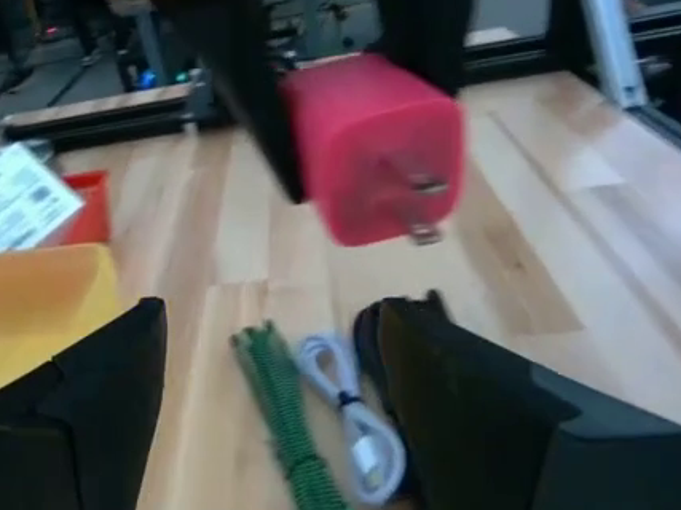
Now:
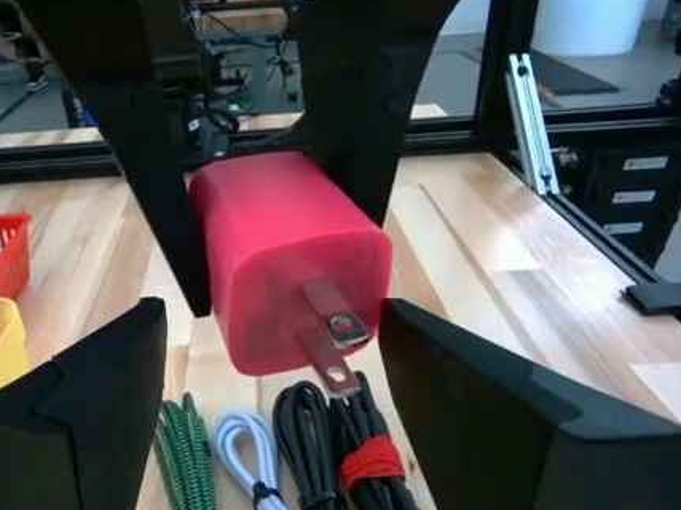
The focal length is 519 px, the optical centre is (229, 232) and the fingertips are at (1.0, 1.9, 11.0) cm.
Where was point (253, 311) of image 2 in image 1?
[344, 185]
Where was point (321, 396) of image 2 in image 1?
[402, 302]
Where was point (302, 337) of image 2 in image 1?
[390, 205]
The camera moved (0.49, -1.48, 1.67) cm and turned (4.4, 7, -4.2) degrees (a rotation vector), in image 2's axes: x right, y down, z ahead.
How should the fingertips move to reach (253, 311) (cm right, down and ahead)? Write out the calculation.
Match in image 1: (344, 185)
Lens distortion: small
With the camera's turn undone = (344, 185) rotated by (-4.4, -7, 4.2) degrees = (280, 232)
Disparity in y = 232 - 311 = -79 px
Pixels from centre = 232 - 232 = 0 px
Depth = (focal length * move down - pixels from centre * move ahead) / disparity = (519 * (-1.48) - 0 * 1.67) / (-79) = (-768.12 - 0) / (-79) = -768.12 / (-79) = 9.7 cm
Right of the camera = (x - centre x) * depth / focal length = (253 - 229) * 9.7 / 519 = 0.4 cm
Down from the camera = (y - centre y) * depth / focal length = (311 - 232) * 9.7 / 519 = 1.5 cm
From the fingertips = (right, down, depth) - fingertips = (0.4, 1.5, 9.7) - (1.0, 1.9, 11.0) = (-0.6, -0.4, -1.3) cm
Is that point where the fingertips would close? yes
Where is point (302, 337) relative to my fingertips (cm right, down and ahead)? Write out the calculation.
Match in image 1: (390, 205)
Lens distortion: small
With the camera's turn undone = (390, 205) rotated by (-4.4, -7, 4.2) degrees = (323, 254)
Disparity in y = 254 - 337 = -83 px
Pixels from centre = 254 - 232 = 22 px
Depth = (focal length * move down - pixels from centre * move ahead) / disparity = (519 * (-1.48) - 22 * 1.67) / (-83) = (-768.12 - 36.74) / (-83) = -804.86 / (-83) = 9.7 cm
Right of the camera = (x - centre x) * depth / focal length = (302 - 229) * 9.7 / 519 = 1.4 cm
Down from the camera = (y - centre y) * depth / focal length = (337 - 232) * 9.7 / 519 = 2.0 cm
From the fingertips = (right, down, depth) - fingertips = (1.4, 2.0, 9.7) - (1.0, 1.9, 11.0) = (0.4, 0.1, -1.3) cm
Is that point where the fingertips would close? yes
